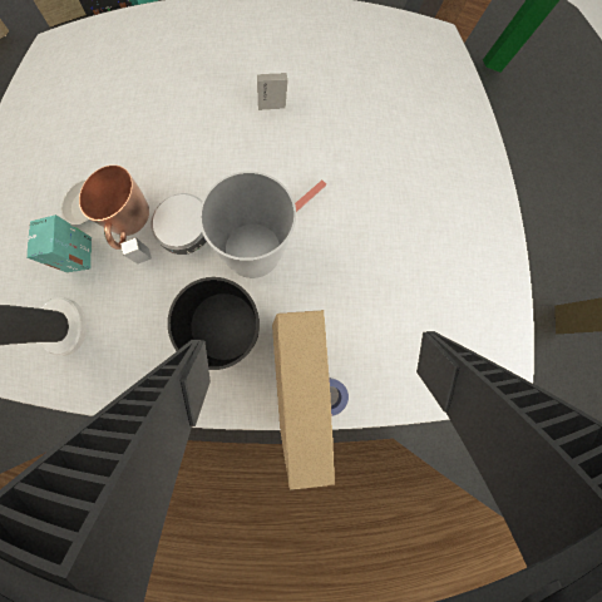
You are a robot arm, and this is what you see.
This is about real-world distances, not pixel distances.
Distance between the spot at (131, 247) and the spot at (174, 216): 3.0 inches
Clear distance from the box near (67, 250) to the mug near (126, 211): 1.2 inches
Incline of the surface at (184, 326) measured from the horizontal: 88 deg
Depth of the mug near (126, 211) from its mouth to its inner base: 3.1 inches
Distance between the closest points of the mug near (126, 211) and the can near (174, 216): 0.7 inches
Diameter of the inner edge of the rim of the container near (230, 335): 3.8 inches
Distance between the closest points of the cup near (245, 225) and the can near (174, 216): 0.9 inches
